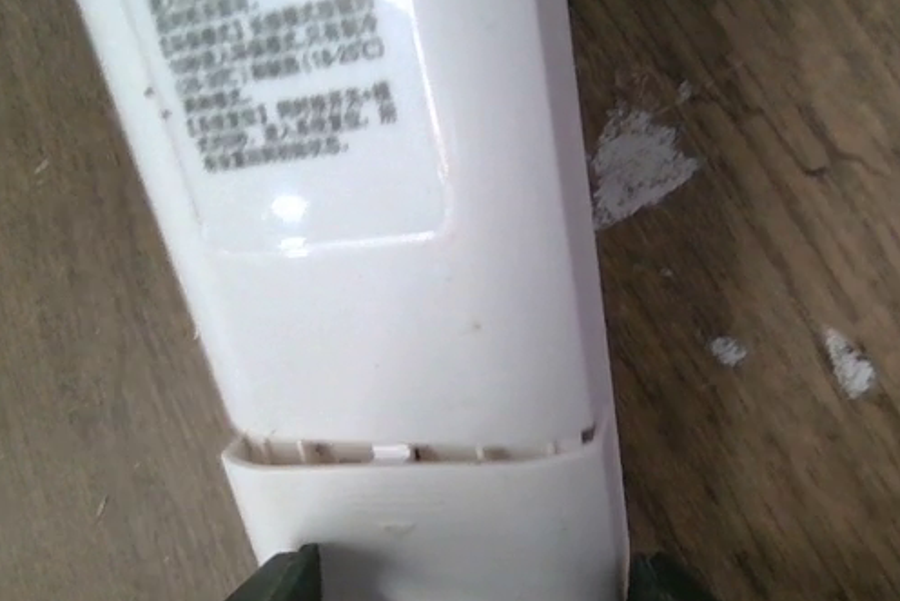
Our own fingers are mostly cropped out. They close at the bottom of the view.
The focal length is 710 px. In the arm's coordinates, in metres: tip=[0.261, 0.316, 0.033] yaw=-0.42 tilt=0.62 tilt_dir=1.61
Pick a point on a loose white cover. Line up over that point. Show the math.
Loose white cover: pixel (440, 549)
Going straight down, the gripper lands at: (492, 596)
Offset right in the picture ~ -0.004 m
Offset up in the picture ~ 0.007 m
Picture right, in the arm's axes = (cos(yaw), sin(yaw)) = (cos(-0.42), sin(-0.42)) = (0.913, -0.408)
Picture up, in the arm's axes = (-sin(yaw), cos(yaw)) = (0.408, 0.913)
Move = offset right * picture right + offset up * picture up = -0.004 * (0.913, -0.408) + 0.007 * (0.408, 0.913) = (-0.001, 0.008) m
Goal = tip + move = (0.261, 0.316) + (-0.001, 0.008) = (0.260, 0.324) m
Distance to move = sqrt((-0.001)**2 + 0.008**2) = 0.008 m
Lined up before moving (within 0.02 m)? 0.008 < 0.02, so yes
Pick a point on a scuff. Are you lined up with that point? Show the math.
Scuff: pixel (639, 160)
Going straight down, the gripper lands at: (492, 596)
Offset right in the picture ~ 0.019 m
Offset up in the picture ~ 0.065 m
Picture right, in the arm's axes = (cos(yaw), sin(yaw)) = (cos(-0.42), sin(-0.42)) = (0.913, -0.408)
Picture up, in the arm's axes = (-sin(yaw), cos(yaw)) = (0.408, 0.913)
Move = offset right * picture right + offset up * picture up = 0.019 * (0.913, -0.408) + 0.065 * (0.408, 0.913) = (0.044, 0.052) m
Goal = tip + move = (0.261, 0.316) + (0.044, 0.052) = (0.305, 0.368) m
Distance to move = sqrt(0.044**2 + 0.052**2) = 0.068 m
Lined up (within 0.02 m)? 0.068 >= 0.02, so no
